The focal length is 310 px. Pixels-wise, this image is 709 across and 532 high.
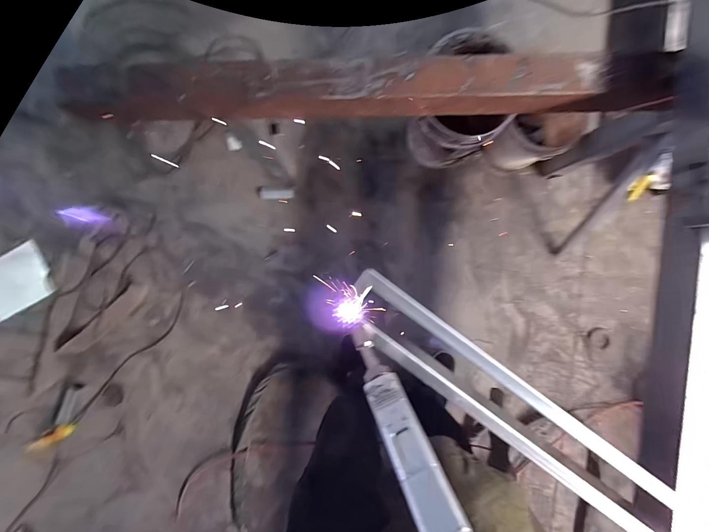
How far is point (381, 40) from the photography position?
1.23 meters

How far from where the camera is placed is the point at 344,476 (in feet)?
1.96

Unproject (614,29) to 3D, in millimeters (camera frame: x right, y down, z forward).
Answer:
(981, -890, 1166)

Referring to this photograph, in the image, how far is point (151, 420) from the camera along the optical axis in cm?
127.8

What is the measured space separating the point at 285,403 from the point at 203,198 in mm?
941

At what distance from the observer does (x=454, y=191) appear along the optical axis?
3.962 ft

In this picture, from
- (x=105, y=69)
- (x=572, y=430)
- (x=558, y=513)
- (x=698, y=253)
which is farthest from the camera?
(x=558, y=513)

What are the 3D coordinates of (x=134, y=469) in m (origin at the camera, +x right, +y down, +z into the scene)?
(-0.887, 0.821, 1.247)

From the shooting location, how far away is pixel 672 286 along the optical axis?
53.3 centimetres

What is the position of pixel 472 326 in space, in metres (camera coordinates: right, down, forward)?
(0.475, 0.244, 1.244)

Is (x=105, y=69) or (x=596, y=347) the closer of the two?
(x=105, y=69)

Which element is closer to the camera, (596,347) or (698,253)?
(698,253)

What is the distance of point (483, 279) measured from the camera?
122.9cm

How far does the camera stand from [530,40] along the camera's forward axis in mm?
1222

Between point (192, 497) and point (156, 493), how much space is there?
14.0 centimetres

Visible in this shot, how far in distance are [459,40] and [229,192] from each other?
91.9cm

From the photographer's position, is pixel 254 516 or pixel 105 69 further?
pixel 254 516

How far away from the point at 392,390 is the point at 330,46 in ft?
4.43

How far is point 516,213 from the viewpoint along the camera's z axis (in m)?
1.22

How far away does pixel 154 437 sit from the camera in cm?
126.2

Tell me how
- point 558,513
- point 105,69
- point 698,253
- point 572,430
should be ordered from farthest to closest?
1. point 558,513
2. point 105,69
3. point 698,253
4. point 572,430

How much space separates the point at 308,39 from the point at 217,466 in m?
1.76

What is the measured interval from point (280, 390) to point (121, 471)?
70.0 centimetres
